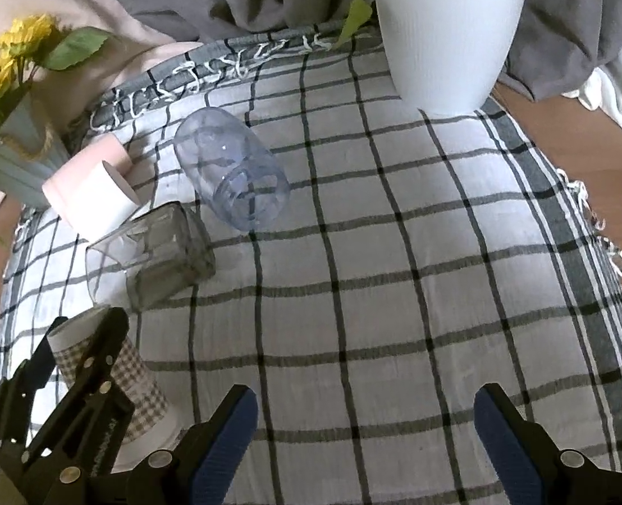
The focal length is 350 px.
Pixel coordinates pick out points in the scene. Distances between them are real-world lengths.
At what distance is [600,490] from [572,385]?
0.180m

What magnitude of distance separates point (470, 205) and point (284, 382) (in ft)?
0.663

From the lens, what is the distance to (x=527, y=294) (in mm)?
216

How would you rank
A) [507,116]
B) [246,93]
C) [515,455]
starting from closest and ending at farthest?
[515,455]
[507,116]
[246,93]

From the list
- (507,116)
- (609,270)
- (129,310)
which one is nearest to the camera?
(609,270)

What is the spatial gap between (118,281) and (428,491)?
0.264m

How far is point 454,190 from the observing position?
0.896 ft

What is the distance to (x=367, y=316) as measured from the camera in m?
0.236

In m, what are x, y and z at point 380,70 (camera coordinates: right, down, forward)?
(0.077, -0.228, 0.380)

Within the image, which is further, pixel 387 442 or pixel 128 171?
pixel 128 171

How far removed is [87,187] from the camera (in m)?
0.293

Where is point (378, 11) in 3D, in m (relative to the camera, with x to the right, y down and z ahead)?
(0.050, -0.226, 0.259)

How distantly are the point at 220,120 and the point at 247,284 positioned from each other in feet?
0.473

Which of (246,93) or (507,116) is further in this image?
(246,93)

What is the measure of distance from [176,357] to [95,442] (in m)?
0.145

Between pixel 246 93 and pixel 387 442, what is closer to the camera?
pixel 387 442

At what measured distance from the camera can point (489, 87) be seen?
29.7 centimetres

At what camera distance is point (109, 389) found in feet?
0.420

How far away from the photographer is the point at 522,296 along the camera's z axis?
21.6cm

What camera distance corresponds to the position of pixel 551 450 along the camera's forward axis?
0.060 metres

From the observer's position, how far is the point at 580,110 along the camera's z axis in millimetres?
311

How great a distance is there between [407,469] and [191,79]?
51.5 cm

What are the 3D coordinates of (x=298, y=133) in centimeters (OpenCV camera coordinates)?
(-1.6, -12.4, 34.5)
